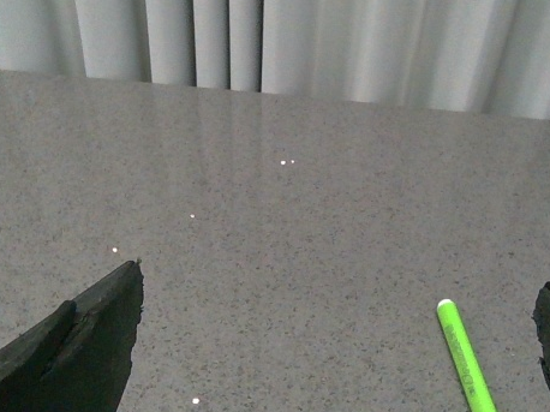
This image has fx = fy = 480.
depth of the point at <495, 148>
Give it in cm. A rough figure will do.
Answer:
It's roughly 59 cm from the lens.
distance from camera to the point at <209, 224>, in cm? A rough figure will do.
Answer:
It's 46 cm away.
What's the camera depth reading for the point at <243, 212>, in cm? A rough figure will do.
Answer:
I'd estimate 47 cm.
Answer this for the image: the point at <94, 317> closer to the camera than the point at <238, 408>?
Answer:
yep
